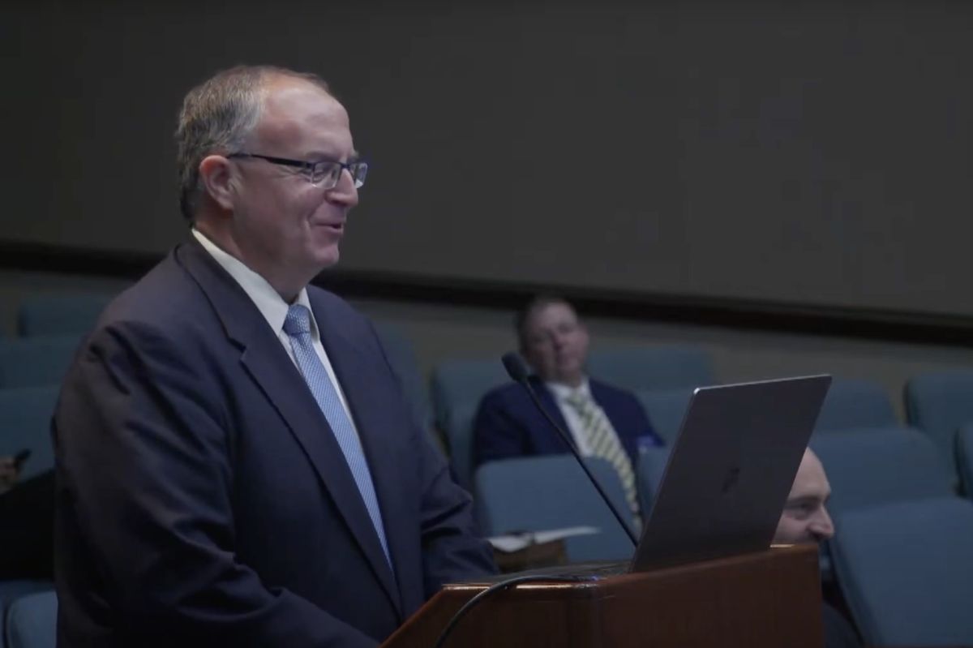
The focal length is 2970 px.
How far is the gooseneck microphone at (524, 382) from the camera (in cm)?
388.9
